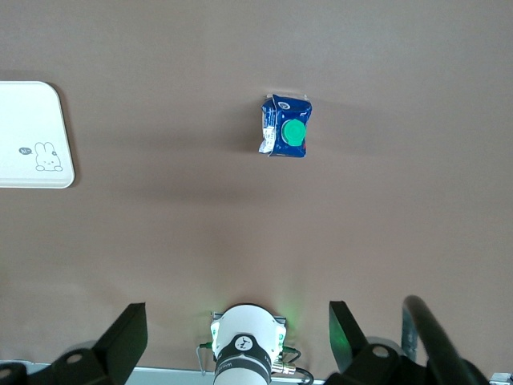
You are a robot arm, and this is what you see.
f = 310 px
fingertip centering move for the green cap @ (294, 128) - Right: 2 in, up: 5 in
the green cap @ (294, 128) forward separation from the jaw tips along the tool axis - 10 in
